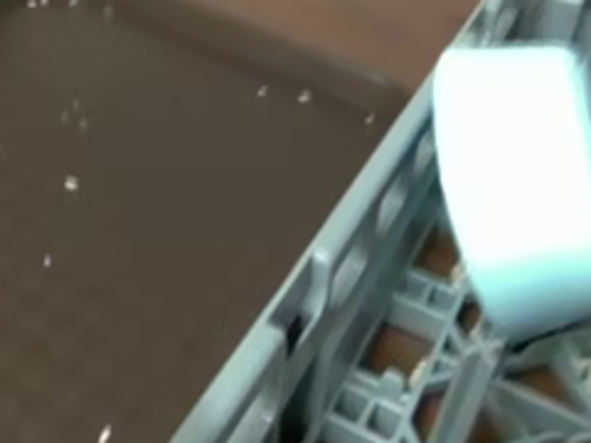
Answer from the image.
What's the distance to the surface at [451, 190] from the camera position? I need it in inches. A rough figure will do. 10 in
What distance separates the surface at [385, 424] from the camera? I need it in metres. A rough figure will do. 0.31 m
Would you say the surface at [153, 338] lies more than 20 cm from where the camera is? yep
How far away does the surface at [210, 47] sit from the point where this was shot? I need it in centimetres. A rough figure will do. 50 cm
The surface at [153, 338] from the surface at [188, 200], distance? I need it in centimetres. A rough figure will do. 8 cm
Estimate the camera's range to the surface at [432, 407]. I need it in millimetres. 322 mm
